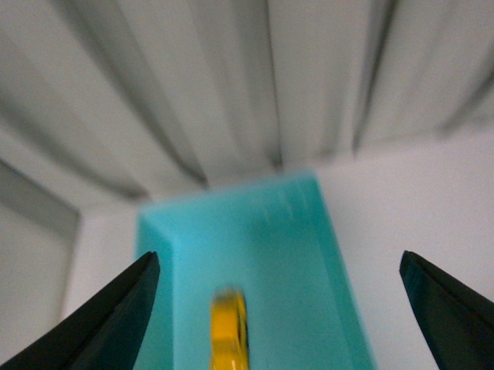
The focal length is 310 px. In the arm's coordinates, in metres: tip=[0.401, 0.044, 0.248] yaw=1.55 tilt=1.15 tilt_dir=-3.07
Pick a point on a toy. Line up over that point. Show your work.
Toy: at (228, 329)
Going straight down, the gripper lands at: (303, 364)
Error right in the picture ≈ -0.083 m
Error up in the picture ≈ 0.032 m
Picture right, in the arm's axes = (cos(yaw), sin(yaw)) = (cos(1.55), sin(1.55)) = (0.021, 1.000)
Picture up, in the arm's axes = (-sin(yaw), cos(yaw)) = (-1.000, 0.021)
Move = error right · picture right + error up · picture up = -0.083 · (0.021, 1.000) + 0.032 · (-1.000, 0.021) = (-0.034, -0.082) m
Target = tip + move = (0.401, 0.044) + (-0.034, -0.082) = (0.367, -0.038) m
Length of the move = √((-0.034)² + (-0.082)²) = 0.089 m
Already lined up (within 0.02 m)? 0.089 ≥ 0.02, so no
